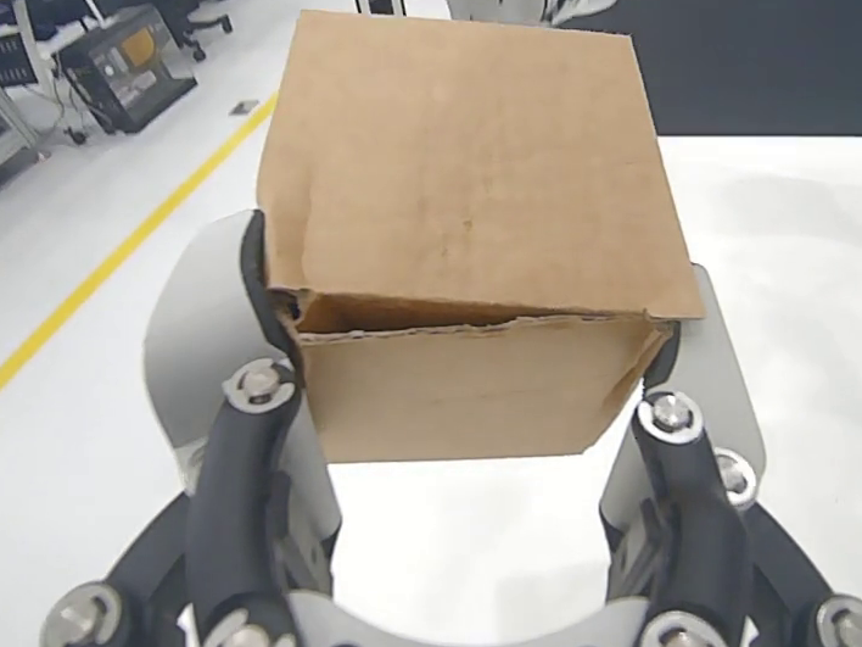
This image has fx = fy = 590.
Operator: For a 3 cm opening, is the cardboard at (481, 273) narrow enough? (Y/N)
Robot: N.
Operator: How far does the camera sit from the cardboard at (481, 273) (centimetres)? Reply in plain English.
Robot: Around 10 cm.
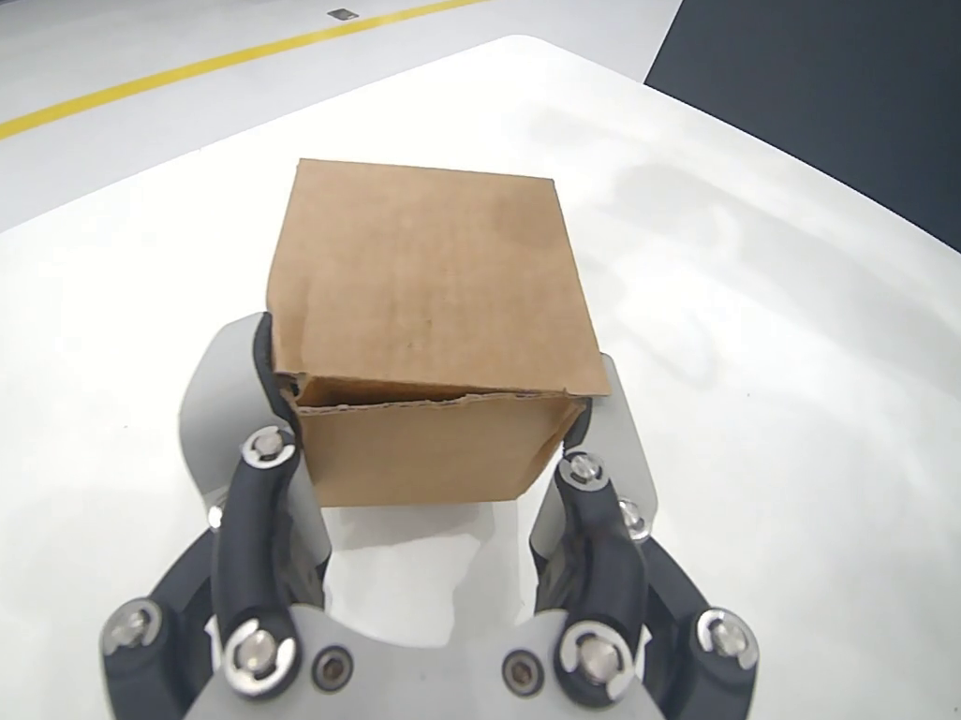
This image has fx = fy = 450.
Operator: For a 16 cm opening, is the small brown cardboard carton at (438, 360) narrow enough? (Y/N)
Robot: Y.
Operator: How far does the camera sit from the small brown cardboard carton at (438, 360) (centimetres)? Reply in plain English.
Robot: Around 10 cm.
